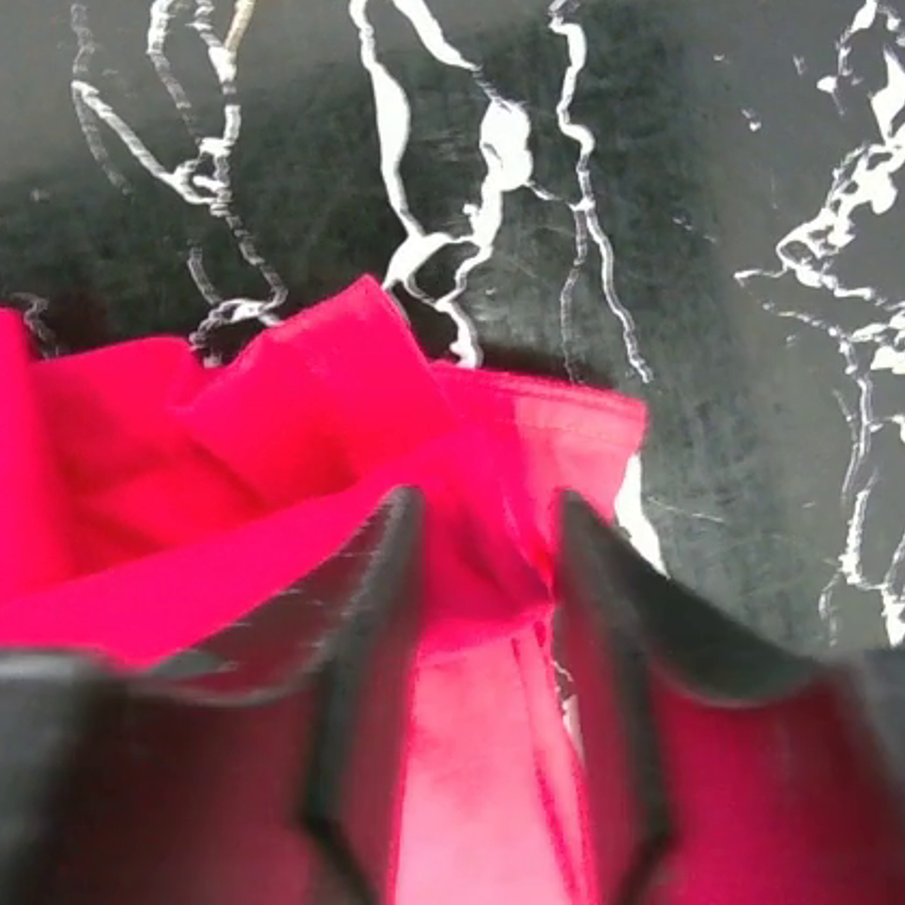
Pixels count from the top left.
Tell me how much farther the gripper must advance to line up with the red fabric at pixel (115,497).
2.4 centimeters
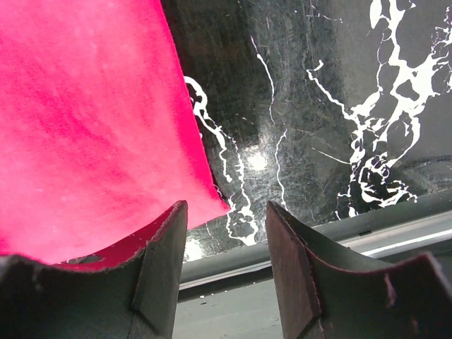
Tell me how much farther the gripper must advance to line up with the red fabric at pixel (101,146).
3.8 centimeters
